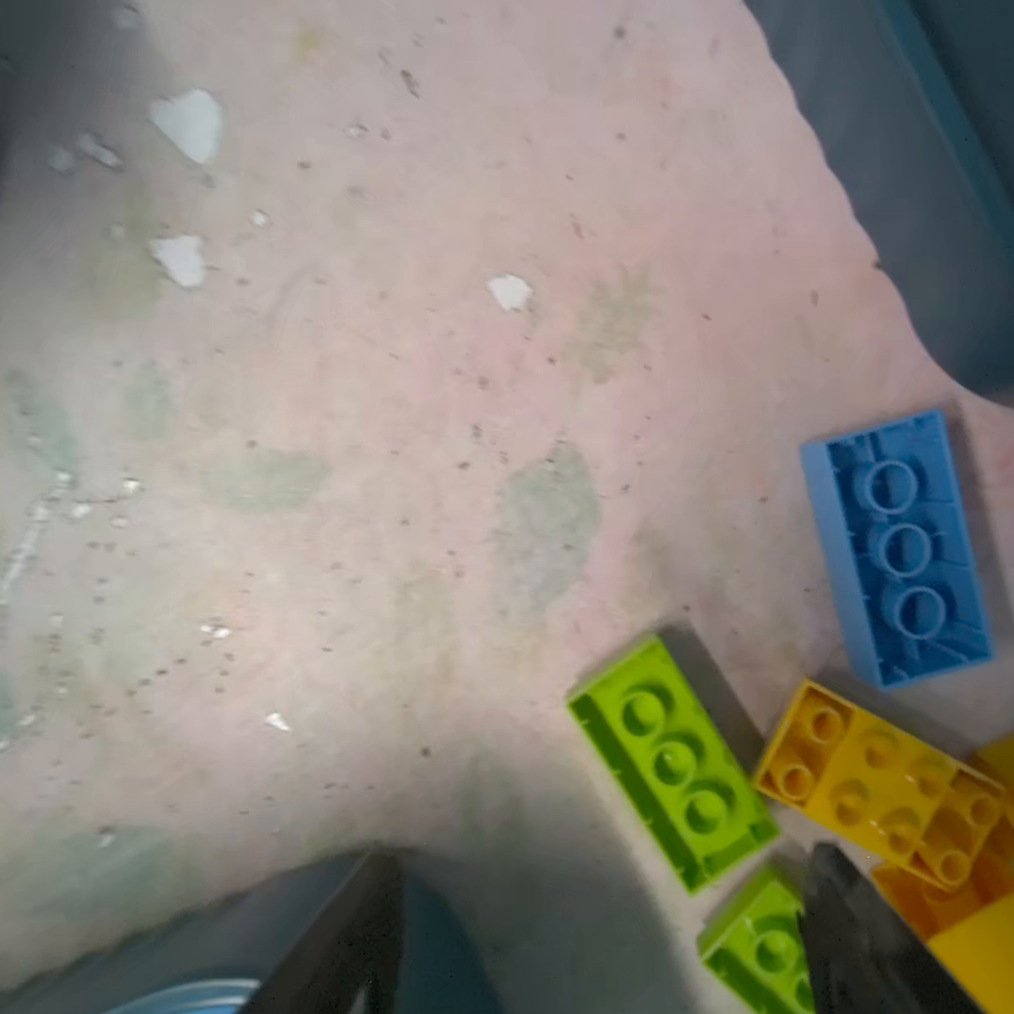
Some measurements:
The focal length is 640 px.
Prompt: Suppose the camera were aimed squarely at the lime green lego at (642,717). Which way, left or right, should it pan to center the blue brick at (880,474)?
Response: right

Prompt: Viewed upside down, would the lime green lego at (642,717) look higher in the photo than the blue brick at (880,474)?
Response: yes

Prompt: To centre the blue brick at (880,474) in the photo, should the camera be panned left or right?
Response: right

Prompt: In top-left-origin pixel coordinates, is the y of the lime green lego at (642,717) minus the y of the blue brick at (880,474) negative or positive?
Response: positive

